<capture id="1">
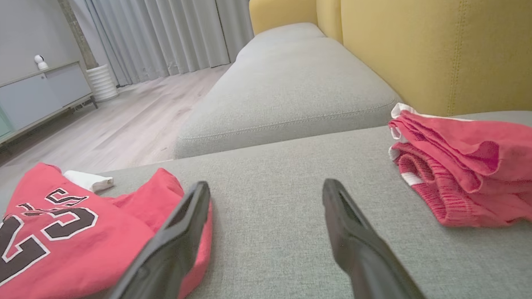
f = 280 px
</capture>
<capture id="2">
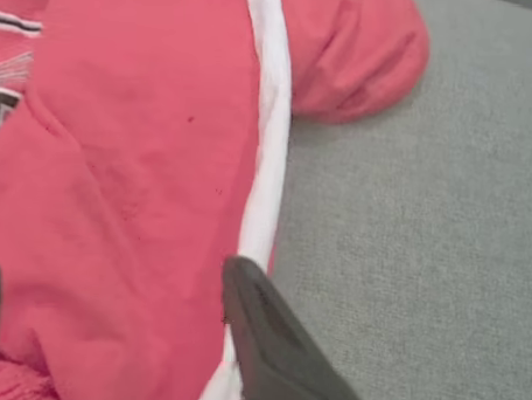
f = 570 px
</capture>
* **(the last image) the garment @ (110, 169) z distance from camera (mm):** 221
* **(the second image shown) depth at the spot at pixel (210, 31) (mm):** 263
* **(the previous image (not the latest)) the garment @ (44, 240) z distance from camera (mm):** 223
